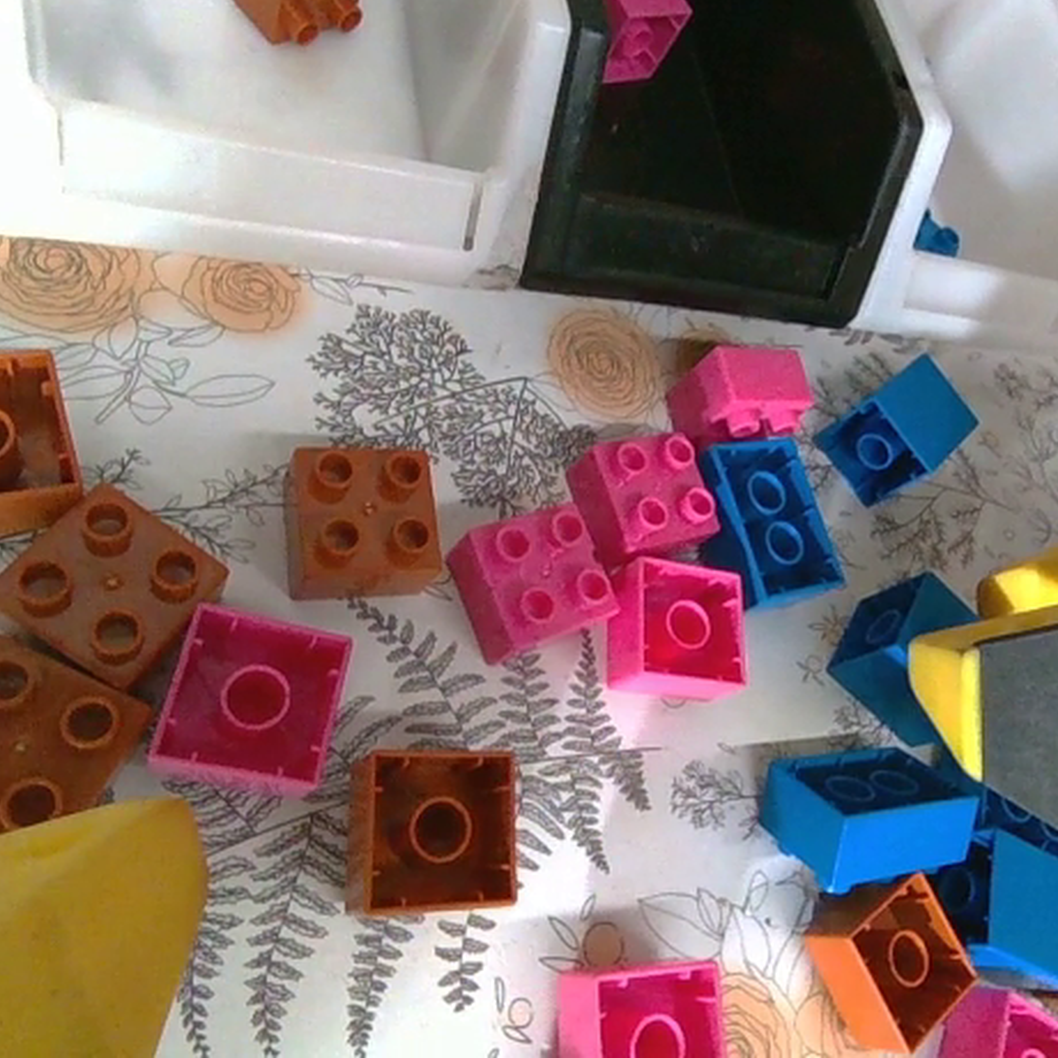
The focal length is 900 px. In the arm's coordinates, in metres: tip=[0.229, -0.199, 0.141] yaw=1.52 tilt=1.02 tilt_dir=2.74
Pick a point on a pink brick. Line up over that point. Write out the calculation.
Pink brick: at (675, 1017)
Going straight down, the gripper lands at: (384, 895)
Offset right in the picture ≈ 0.068 m
Offset up in the picture ≈ -0.024 m
Picture right, in the arm's axes = (cos(yaw), sin(yaw)) = (cos(1.52), sin(1.52)) = (0.051, 0.999)
Picture up, in the arm's axes = (-sin(yaw), cos(yaw)) = (-0.999, 0.051)
Move = offset right * picture right + offset up * picture up = 0.068 * (0.051, 0.999) + (-0.024) * (-0.999, 0.051) = (0.027, 0.067) m
New position = tip + move = (0.229, -0.199) + (0.027, 0.067) = (0.256, -0.132) m
Distance to move = sqrt(0.027^2 + 0.067^2) = 0.072 m
Already lined up (within 0.02 m)? 0.072 >= 0.02, so no
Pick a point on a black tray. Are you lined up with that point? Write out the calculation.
Black tray: at (737, 219)
Going straight down, the gripper lands at: (384, 895)
Offset right in the picture ≈ 0.076 m
Offset up in the picture ≈ 0.186 m
Picture right, in the arm's axes = (cos(yaw), sin(yaw)) = (cos(1.52), sin(1.52)) = (0.051, 0.999)
Picture up, in the arm's axes = (-sin(yaw), cos(yaw)) = (-0.999, 0.051)
Move = offset right * picture right + offset up * picture up = 0.076 * (0.051, 0.999) + 0.186 * (-0.999, 0.051) = (-0.182, 0.085) m
New position = tip + move = (0.229, -0.199) + (-0.182, 0.085) = (0.047, -0.114) m
Distance to move = sqrt((-0.182)^2 + 0.085^2) = 0.201 m
Lined up (within 0.02 m)? 0.201 >= 0.02, so no
